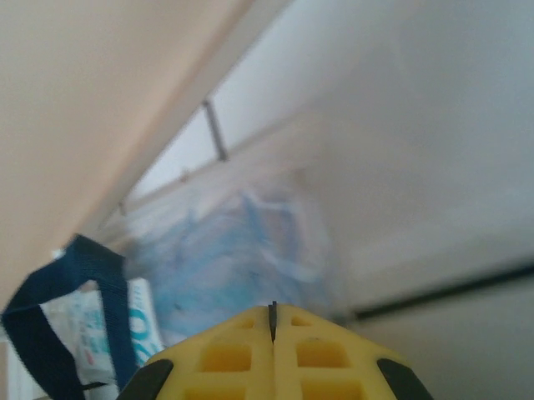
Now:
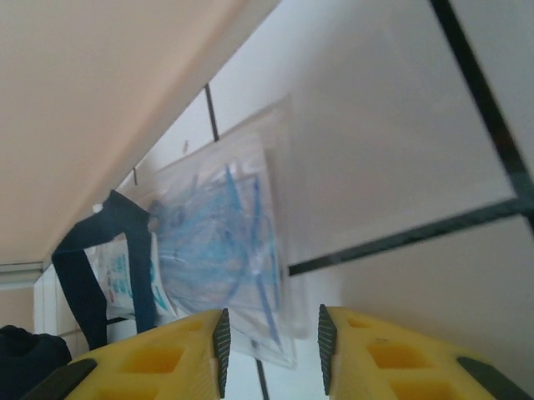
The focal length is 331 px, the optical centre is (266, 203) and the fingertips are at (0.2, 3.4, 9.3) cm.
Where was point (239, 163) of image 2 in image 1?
[258, 187]
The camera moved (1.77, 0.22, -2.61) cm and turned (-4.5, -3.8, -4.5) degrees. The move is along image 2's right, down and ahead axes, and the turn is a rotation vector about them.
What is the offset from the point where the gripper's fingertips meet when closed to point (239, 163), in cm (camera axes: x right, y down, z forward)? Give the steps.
Same point in image 1: (258, 187)
Lens distortion: small
Corrected for the turn = (258, 187) rotated by (4.5, 3.8, 4.5) degrees = (282, 161)
Parallax in x = 282 - 239 = 43 px
Pixels from centre = 282 - 266 = 16 px
Depth = (focal length × move right - pixels from centre × move ahead) / parallax = (331 × 1.77 - 16 × (-2.61)) / 43 = (585.87 - (-41.76)) / 43 = 627.63 / 43 = 14.6 cm
Right of the camera = (x - centre x) × depth / focal length = (239 - 266) × 14.6 / 331 = -1.2 cm
Down from the camera = (y - centre y) × depth / focal length = (163 - 203) × 14.6 / 331 = -1.8 cm
From the fingertips = (right, down, depth) - fingertips = (-1.2, -1.8, 14.6) - (0.2, 3.4, 9.3) = (-1.4, -5.2, 5.3) cm
Between the fingers? no
